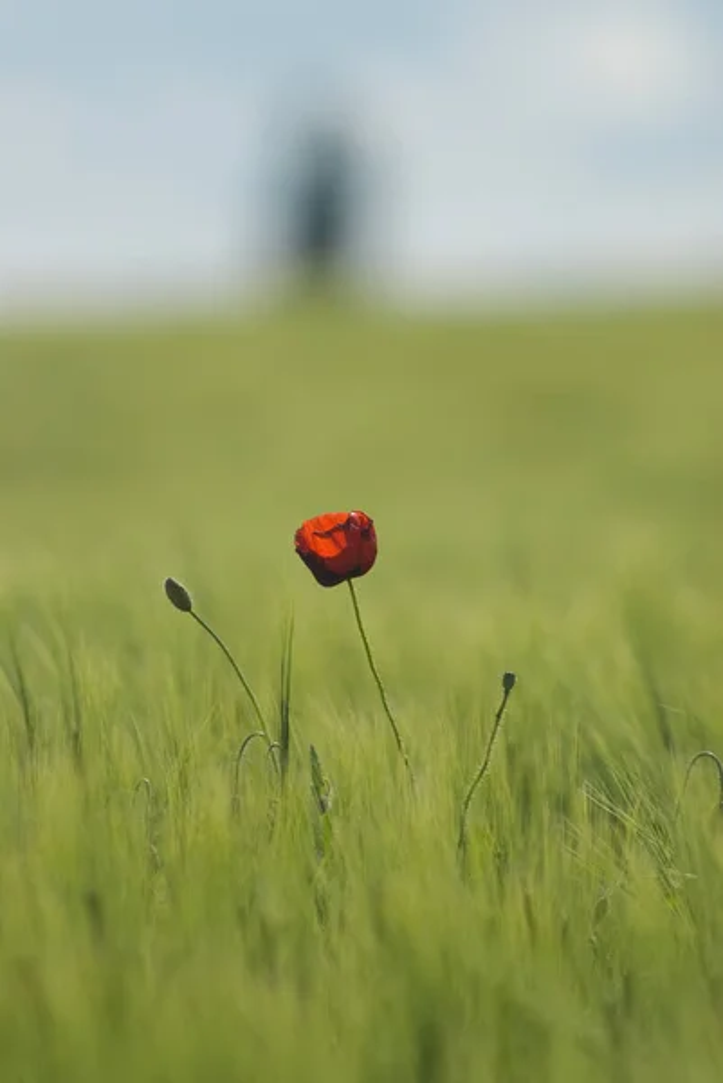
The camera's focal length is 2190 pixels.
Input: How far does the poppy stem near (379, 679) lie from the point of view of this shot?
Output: About 1.607 meters.
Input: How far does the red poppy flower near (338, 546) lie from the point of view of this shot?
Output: About 1.534 meters.
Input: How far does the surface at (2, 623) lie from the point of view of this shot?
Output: About 1.769 meters.
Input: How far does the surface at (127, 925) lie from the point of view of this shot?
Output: About 1.305 meters.
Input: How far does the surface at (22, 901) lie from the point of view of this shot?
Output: About 1.292 meters.
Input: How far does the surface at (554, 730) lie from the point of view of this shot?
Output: About 1.643 meters.
